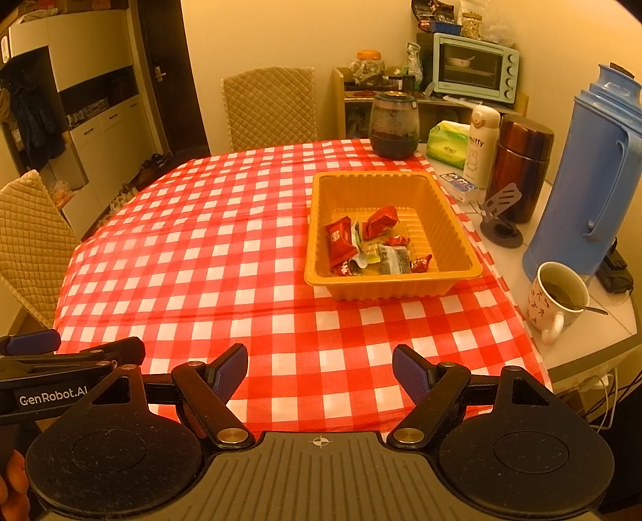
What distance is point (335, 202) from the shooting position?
0.533 meters

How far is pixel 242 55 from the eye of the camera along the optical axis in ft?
3.880

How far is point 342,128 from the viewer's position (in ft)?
4.008

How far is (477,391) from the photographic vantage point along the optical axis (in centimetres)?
8.2

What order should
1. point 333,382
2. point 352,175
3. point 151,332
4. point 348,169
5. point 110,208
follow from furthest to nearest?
point 110,208 > point 348,169 > point 352,175 > point 151,332 > point 333,382

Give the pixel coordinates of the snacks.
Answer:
(370, 244)

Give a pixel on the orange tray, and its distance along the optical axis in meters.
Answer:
(461, 237), 0.372 meters

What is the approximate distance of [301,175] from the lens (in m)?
0.654

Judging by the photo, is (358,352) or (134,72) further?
(134,72)

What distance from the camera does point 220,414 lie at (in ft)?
0.214

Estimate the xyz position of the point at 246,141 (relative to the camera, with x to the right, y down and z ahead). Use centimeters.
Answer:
(-35.1, -64.3, 129.5)

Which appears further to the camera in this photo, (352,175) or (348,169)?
(348,169)

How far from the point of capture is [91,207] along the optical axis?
1879mm

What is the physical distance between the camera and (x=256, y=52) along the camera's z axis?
1178 millimetres

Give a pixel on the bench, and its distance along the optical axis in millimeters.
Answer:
[249,224], 531 millimeters

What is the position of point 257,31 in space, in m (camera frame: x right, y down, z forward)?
(-0.311, -1.223, 1.094)

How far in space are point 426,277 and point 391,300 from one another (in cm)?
7.3

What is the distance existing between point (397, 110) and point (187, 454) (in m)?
0.732

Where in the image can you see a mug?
(557,294)

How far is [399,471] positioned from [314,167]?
69.8cm

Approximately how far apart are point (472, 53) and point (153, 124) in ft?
10.125
